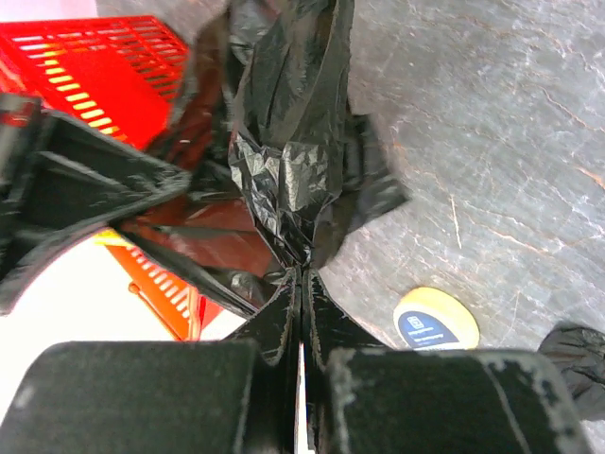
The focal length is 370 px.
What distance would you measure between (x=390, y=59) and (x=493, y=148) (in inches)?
5.15

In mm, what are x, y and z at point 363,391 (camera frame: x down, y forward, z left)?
(14, 31, -5)

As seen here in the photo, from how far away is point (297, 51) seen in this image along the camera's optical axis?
0.516ft

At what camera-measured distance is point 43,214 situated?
0.180 meters

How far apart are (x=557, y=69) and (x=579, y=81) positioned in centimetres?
1.8

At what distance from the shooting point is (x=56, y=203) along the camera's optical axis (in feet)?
0.604

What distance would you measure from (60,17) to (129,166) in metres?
0.739

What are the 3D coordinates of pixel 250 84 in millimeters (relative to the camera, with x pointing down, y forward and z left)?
(-62, 160, 25)

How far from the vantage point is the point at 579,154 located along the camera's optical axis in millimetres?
294

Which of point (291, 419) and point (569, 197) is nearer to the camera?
point (291, 419)

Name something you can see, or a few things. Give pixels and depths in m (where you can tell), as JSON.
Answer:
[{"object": "yellow tape roll", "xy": [435, 319], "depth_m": 0.458}, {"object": "black film", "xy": [284, 161]}]

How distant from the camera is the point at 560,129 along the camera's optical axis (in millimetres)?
294

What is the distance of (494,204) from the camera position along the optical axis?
367 millimetres

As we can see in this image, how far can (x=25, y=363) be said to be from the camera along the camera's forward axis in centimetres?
56.8

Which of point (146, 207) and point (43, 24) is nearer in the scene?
point (146, 207)

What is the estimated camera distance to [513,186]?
34.4cm

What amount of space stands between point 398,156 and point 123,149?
0.294m

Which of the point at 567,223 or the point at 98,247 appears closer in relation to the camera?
the point at 567,223
